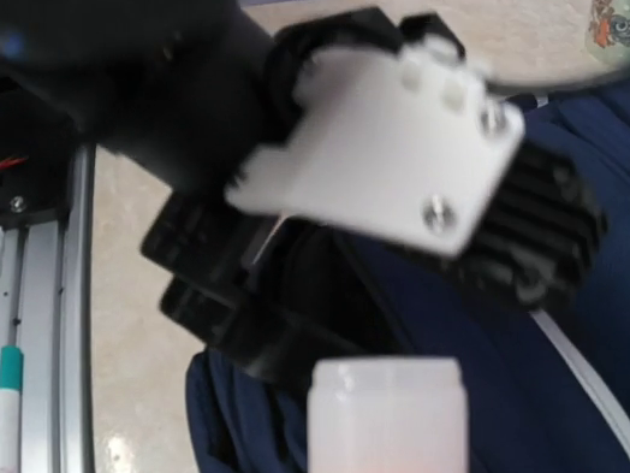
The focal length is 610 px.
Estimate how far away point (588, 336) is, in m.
0.255
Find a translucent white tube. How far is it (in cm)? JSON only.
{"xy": [387, 442], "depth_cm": 8.6}
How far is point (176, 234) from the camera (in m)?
0.190
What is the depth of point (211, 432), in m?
0.256
